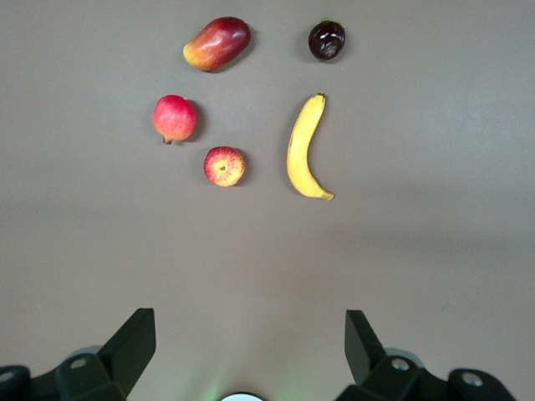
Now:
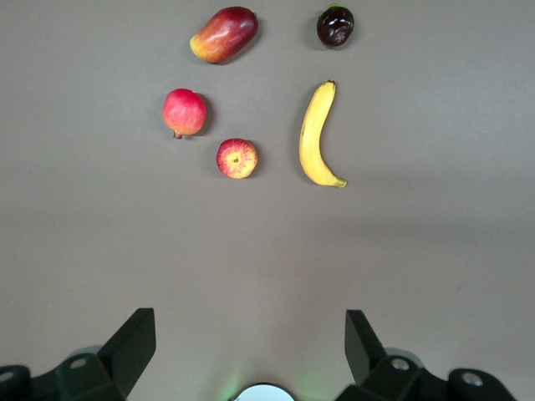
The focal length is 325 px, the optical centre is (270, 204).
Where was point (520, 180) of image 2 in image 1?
[508, 200]
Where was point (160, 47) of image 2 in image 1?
[154, 53]
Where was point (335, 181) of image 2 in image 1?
[322, 193]
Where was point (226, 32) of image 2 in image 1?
[218, 41]
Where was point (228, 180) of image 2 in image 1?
[215, 188]
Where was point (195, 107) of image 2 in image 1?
[184, 114]
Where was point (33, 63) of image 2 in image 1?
[29, 63]
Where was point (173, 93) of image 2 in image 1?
[163, 100]
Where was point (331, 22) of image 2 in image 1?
[322, 36]
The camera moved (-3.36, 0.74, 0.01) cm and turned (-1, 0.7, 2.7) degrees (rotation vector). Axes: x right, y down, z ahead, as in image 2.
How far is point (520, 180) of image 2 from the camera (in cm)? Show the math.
Same point in image 1: (508, 200)
Lens distortion: small
With the camera's turn undone = (508, 200) rotated by (1, -0.7, -2.7) degrees = (502, 183)
Shift in x = 502 - 520 = -18 px
Pixels from centre = 502 - 270 = 232 px
Depth = (focal length * move right - pixels from centre * move ahead) / shift = (325 * (-3.36) - 232 * 0.01) / (-18) = (-1092 - 2.32) / (-18) = -1094.32 / (-18) = 60.8 cm
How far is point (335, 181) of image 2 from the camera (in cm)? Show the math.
Same point in image 1: (322, 193)
Lens distortion: small
With the camera's turn undone = (322, 193) rotated by (1, -0.7, -2.7) degrees = (317, 185)
Shift in x = 317 - 335 = -18 px
Pixels from centre = 317 - 270 = 47 px
Depth = (focal length * move right - pixels from centre * move ahead) / shift = (325 * (-3.36) - 47 * 0.01) / (-18) = (-1092 - 0.47) / (-18) = -1092.47 / (-18) = 60.7 cm
